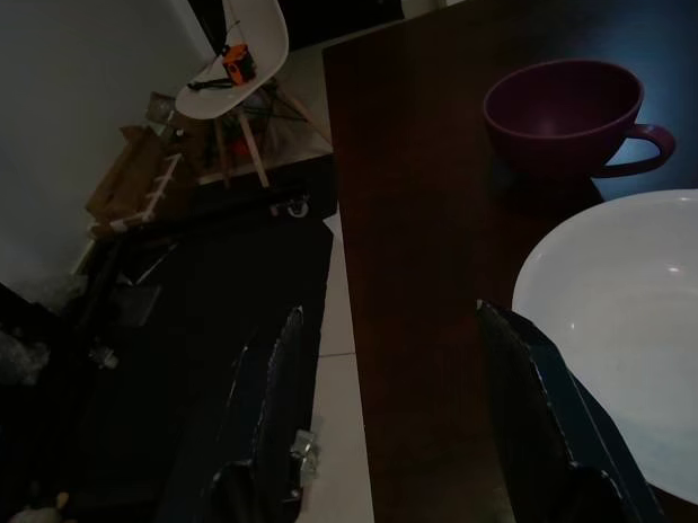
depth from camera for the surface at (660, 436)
19 centimetres

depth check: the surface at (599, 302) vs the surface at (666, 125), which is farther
The surface at (666, 125)

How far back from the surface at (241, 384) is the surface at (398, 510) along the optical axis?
13 centimetres

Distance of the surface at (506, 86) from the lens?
32 centimetres

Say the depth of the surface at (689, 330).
22 centimetres

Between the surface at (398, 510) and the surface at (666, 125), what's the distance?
32 centimetres

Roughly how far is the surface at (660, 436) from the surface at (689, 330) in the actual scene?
6 centimetres

